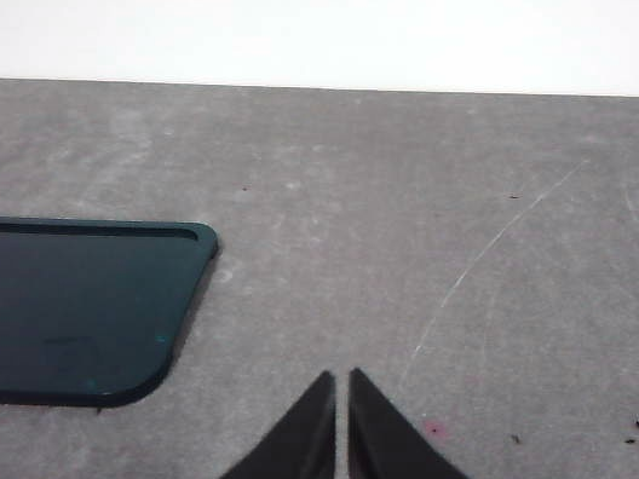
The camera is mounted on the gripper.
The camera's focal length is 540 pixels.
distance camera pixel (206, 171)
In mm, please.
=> Roughly 489 mm from the viewpoint.
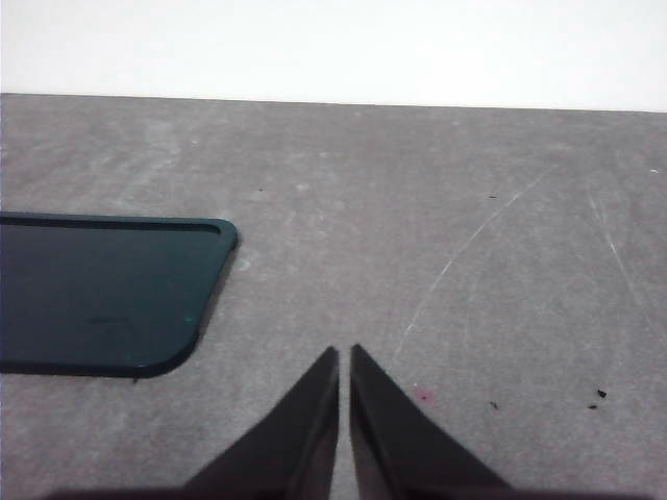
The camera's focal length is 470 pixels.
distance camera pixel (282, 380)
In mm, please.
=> Roughly 261 mm from the viewpoint.
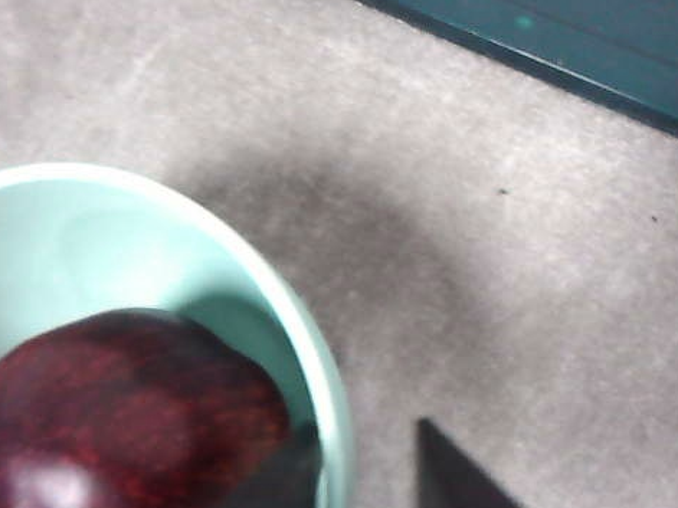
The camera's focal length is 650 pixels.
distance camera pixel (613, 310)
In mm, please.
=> Roughly 144 mm from the viewpoint.
